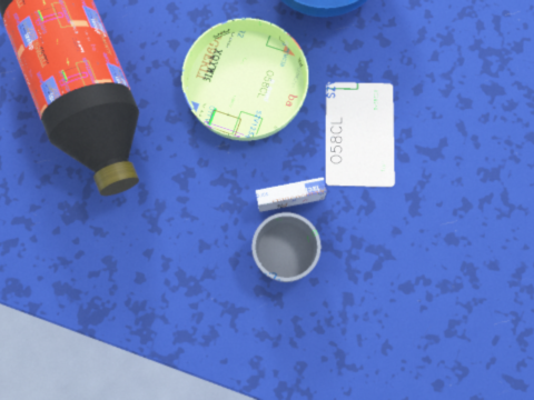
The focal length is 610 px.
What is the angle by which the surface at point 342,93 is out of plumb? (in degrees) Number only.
90
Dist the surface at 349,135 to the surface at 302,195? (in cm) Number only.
7.4
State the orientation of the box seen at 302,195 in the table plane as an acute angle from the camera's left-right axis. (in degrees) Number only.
11
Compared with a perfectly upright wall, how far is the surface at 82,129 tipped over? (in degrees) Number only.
56
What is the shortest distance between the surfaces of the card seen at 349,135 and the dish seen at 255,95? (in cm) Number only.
1.7
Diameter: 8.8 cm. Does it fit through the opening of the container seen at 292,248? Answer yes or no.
no
